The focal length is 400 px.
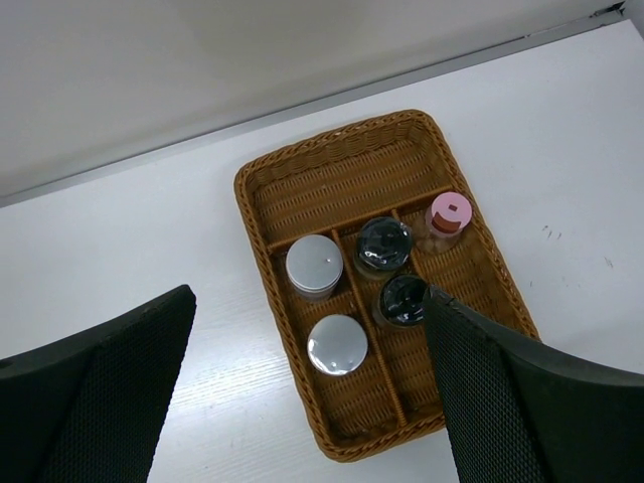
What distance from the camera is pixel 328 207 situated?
57.6cm

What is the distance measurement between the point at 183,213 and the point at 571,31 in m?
0.703

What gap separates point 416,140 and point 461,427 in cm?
53.3

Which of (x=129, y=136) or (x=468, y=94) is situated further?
(x=468, y=94)

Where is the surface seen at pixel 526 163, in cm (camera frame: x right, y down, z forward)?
(31.1, -12.4, 59.7)

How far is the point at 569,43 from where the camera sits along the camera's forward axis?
0.649 meters

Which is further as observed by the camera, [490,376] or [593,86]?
[593,86]

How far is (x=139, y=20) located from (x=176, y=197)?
0.252 metres

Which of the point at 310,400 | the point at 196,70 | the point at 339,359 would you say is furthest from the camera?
the point at 196,70

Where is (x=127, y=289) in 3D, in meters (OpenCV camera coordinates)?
(-0.277, 0.063, 0.559)

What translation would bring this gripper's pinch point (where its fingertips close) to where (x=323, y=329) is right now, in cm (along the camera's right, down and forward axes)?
(0.7, 6.6, 23.9)

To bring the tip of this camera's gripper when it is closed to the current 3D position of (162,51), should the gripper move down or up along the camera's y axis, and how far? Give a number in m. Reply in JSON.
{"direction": "up", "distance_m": 0.238}

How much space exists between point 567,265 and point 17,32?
70.2 cm

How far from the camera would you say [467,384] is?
100 mm

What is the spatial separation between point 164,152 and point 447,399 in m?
0.602

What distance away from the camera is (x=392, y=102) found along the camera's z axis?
62.7 centimetres

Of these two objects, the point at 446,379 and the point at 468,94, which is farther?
the point at 468,94

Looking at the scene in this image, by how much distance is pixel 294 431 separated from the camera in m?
0.511

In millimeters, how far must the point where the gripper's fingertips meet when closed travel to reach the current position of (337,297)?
401

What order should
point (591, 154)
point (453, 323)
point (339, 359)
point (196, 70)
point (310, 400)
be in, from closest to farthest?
point (453, 323), point (339, 359), point (310, 400), point (196, 70), point (591, 154)

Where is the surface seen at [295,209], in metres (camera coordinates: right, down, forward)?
(-0.039, -0.051, 0.576)

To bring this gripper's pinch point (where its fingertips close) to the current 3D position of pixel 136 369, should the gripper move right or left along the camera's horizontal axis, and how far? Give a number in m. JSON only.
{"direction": "left", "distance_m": 0.042}

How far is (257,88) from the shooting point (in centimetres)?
56.9

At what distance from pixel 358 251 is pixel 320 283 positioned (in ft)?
0.252

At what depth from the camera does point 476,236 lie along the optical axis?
517mm

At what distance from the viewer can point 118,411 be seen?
0.093 m

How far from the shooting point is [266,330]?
54.3 cm
